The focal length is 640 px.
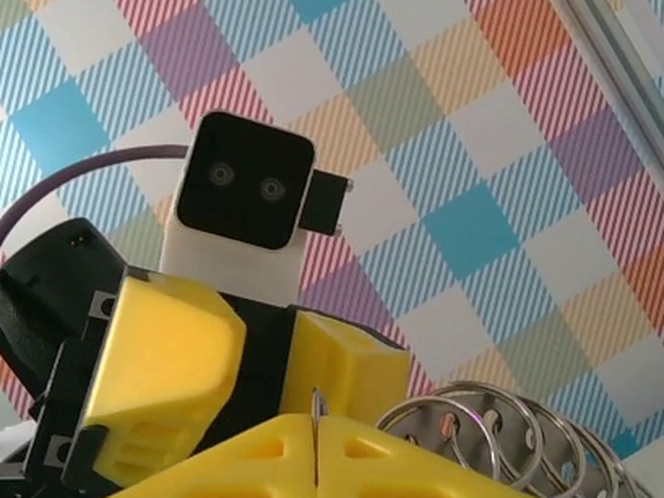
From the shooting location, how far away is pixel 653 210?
0.773m

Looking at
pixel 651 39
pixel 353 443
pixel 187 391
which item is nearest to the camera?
pixel 353 443

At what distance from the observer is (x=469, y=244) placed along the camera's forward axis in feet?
2.499

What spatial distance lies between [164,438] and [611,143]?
29.23 inches

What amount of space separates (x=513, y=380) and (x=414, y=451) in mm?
741

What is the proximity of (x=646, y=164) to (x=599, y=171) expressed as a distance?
0.188ft

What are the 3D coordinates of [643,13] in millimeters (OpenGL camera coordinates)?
(331, 251, -673)

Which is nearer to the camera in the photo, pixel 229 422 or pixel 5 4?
pixel 229 422

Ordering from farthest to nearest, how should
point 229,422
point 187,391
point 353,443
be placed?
1. point 229,422
2. point 187,391
3. point 353,443

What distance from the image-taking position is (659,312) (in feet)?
2.576

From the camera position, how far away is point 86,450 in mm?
142

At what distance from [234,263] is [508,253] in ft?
1.954

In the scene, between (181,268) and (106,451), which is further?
(181,268)

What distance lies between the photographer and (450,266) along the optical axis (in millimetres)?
762

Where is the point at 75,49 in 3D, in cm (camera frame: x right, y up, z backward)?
(-29.8, 23.1, -71.3)

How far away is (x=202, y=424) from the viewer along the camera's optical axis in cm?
13.3

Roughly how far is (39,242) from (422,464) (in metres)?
0.233

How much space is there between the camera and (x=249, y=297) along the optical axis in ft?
0.734

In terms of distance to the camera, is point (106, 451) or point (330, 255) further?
point (330, 255)

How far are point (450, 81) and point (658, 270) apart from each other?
1.106 ft

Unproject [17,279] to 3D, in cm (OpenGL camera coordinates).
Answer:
(-13.0, -1.3, -25.8)

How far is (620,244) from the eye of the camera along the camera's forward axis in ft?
2.539

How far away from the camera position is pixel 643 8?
0.670 m
